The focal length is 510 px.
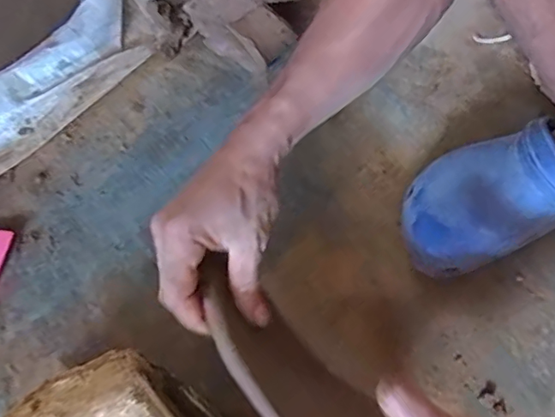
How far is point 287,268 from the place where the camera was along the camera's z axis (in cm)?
48.1

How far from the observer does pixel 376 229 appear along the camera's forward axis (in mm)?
499

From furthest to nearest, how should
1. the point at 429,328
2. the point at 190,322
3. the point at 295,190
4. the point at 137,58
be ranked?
1. the point at 137,58
2. the point at 295,190
3. the point at 429,328
4. the point at 190,322

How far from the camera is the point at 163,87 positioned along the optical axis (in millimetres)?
575

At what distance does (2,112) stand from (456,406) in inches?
20.67

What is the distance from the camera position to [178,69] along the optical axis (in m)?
0.58

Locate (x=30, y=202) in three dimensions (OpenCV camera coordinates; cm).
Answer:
(-24.5, -0.8, 53.8)

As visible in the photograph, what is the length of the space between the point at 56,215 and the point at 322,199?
264 mm

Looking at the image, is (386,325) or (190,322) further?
(386,325)

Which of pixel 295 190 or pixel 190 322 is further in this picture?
pixel 295 190

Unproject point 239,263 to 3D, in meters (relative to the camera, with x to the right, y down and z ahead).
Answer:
(-0.026, 0.039, 0.372)

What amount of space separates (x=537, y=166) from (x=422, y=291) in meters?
0.15

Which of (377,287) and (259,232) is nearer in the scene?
(259,232)

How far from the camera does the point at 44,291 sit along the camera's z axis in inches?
19.80

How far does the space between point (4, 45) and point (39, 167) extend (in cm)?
15.8

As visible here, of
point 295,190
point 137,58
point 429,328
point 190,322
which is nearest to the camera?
point 190,322

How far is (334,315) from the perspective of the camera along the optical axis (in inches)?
18.22

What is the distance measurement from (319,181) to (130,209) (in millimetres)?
191

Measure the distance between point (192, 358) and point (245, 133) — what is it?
0.21 m

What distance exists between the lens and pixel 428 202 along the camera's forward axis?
1.474 feet

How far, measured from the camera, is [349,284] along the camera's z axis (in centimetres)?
47.6

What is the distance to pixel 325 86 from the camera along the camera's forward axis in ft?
1.23

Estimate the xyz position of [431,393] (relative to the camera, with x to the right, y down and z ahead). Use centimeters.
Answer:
(13.1, 15.5, 43.1)
